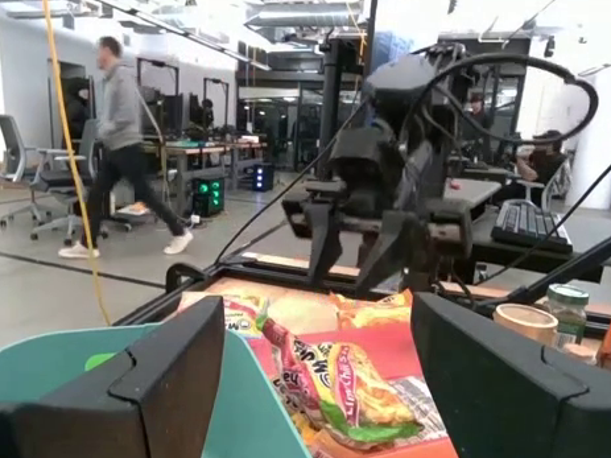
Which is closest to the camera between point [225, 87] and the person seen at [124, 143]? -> the person seen at [124, 143]
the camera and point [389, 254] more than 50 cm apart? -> no
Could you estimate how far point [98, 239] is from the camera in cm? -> 391 cm
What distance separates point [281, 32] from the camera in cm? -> 544 cm
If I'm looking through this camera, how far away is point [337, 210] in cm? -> 42 cm
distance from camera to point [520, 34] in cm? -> 519 cm
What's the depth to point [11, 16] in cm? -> 513 cm
